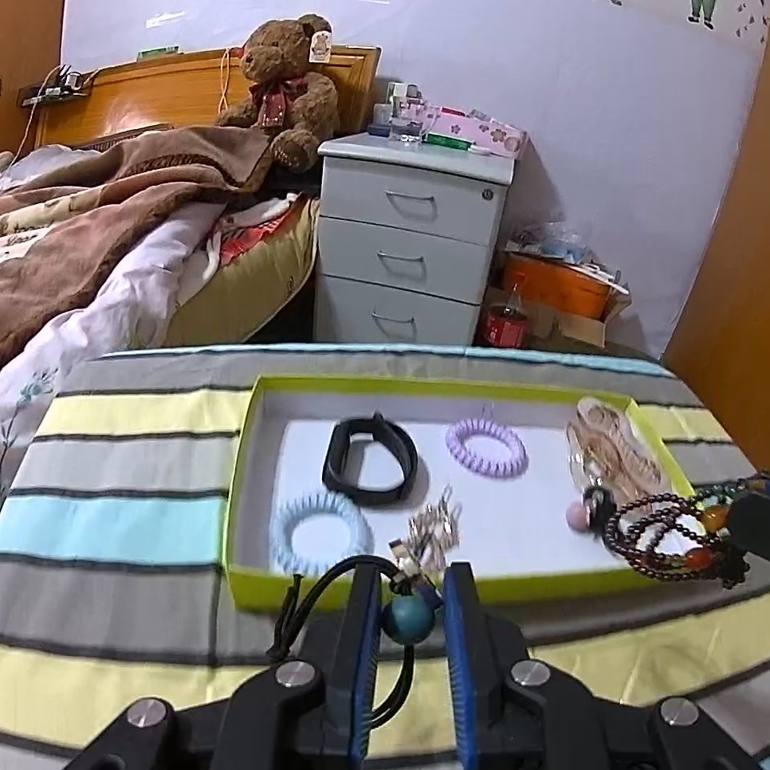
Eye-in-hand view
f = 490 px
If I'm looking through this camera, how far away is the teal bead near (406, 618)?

4.5 in

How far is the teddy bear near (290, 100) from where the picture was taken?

36.0 in

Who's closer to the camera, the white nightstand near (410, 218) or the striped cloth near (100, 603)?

The striped cloth

